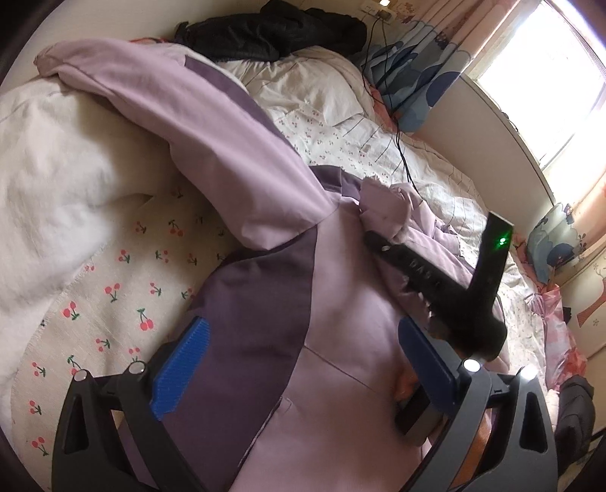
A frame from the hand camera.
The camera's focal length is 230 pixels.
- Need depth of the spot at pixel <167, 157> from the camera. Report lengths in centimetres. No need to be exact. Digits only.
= 17
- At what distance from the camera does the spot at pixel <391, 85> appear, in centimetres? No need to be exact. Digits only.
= 64
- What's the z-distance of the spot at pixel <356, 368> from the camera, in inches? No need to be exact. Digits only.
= 7
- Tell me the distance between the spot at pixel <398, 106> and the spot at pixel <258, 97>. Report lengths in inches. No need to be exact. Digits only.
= 23
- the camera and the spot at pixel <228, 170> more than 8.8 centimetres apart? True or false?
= True.
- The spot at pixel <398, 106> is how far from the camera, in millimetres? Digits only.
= 697
